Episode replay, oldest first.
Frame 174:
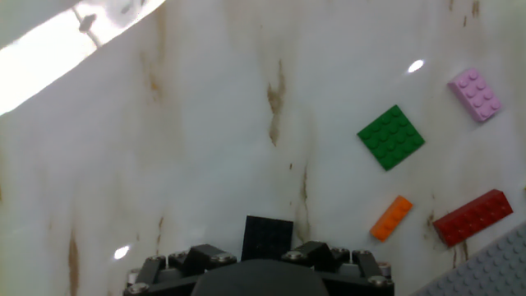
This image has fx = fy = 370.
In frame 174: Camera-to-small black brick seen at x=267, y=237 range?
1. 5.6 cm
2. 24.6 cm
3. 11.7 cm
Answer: 2.
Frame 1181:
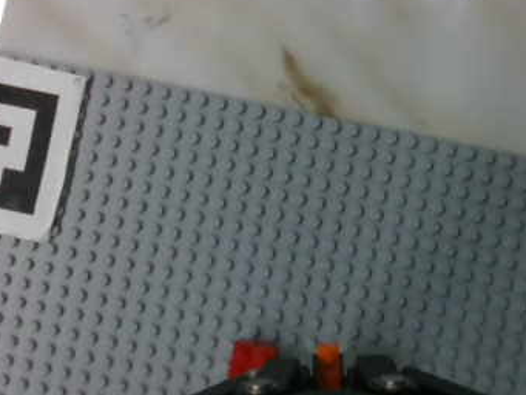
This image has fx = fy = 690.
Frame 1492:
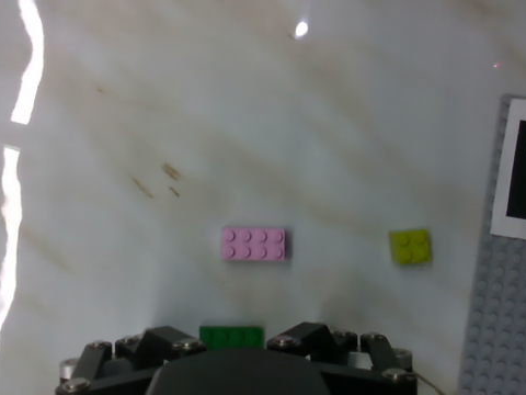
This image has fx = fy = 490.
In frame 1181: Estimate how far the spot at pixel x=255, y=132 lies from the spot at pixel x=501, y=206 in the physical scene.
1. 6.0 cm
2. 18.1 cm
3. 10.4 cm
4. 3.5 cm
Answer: 3.
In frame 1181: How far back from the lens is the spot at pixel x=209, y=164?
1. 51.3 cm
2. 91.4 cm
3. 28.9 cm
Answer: 3.
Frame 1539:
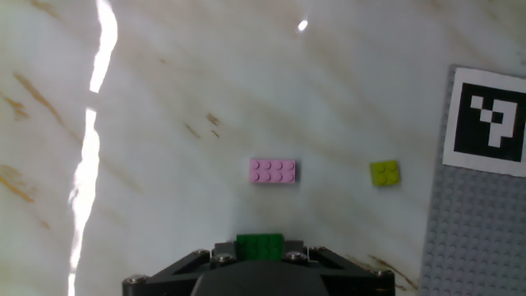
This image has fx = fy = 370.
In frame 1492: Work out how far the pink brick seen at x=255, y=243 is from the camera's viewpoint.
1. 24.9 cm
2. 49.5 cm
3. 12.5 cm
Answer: 1.
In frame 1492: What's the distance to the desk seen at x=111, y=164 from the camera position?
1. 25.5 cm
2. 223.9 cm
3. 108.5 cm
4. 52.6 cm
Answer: 1.
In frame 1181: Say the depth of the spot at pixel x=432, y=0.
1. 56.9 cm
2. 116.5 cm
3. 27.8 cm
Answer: 3.
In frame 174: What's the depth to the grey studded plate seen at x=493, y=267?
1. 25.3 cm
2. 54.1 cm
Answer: 1.
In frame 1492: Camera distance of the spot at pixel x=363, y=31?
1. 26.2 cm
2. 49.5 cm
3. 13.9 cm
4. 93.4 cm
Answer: 1.
